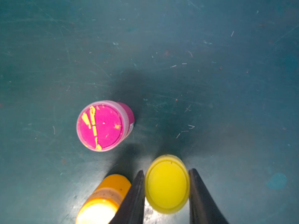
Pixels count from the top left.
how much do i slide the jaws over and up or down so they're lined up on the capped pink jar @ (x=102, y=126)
4.4 centimeters to the left and 3.7 centimeters up.
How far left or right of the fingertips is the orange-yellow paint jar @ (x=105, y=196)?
Roughly 4.4 centimeters to the left for the orange-yellow paint jar @ (x=105, y=196).
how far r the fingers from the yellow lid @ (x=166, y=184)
Roughly 0.7 centimeters.
